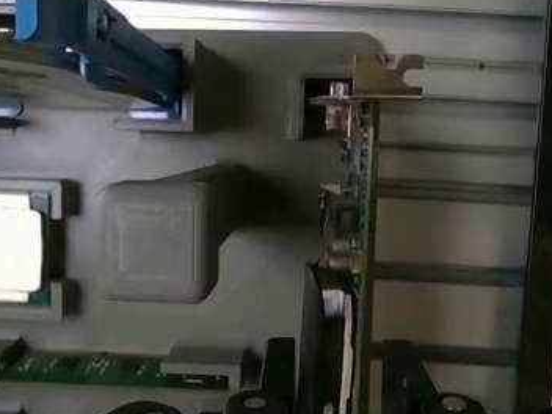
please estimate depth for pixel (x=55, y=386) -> 27.6 centimeters.
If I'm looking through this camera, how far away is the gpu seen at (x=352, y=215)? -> 21.9 centimeters.
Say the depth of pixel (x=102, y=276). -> 15.3 centimeters.
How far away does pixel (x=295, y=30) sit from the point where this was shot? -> 28.8 centimeters.
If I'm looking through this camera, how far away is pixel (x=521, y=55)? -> 28.1 centimeters.
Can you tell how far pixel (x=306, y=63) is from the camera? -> 28.3 centimeters.
